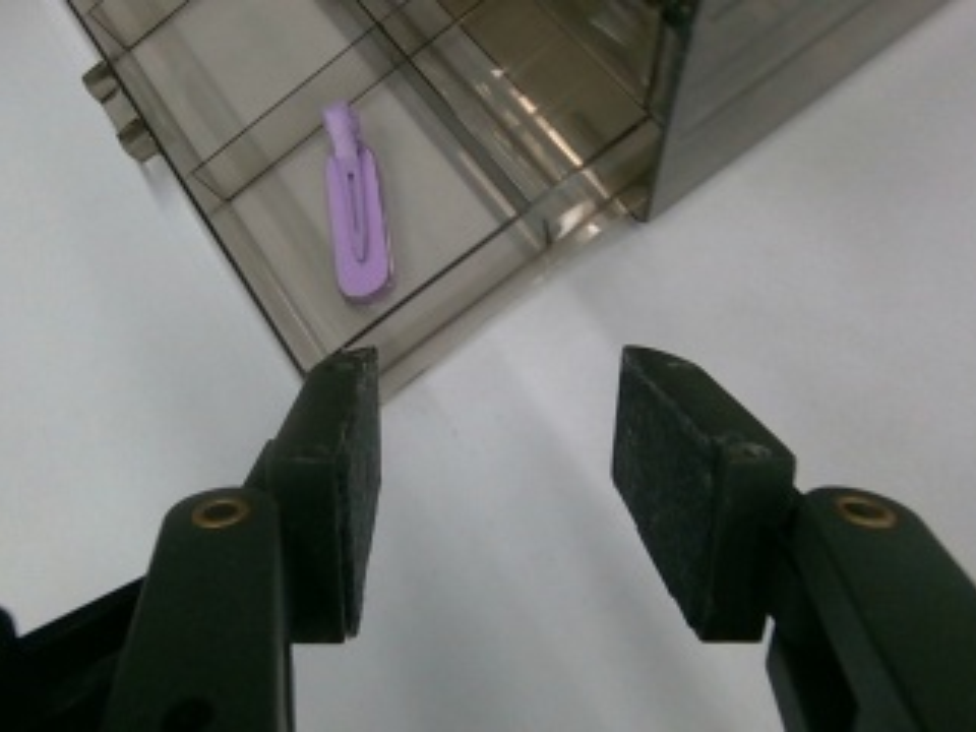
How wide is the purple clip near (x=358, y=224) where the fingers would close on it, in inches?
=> 0.5 inches
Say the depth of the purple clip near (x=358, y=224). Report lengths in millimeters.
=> 177 millimeters
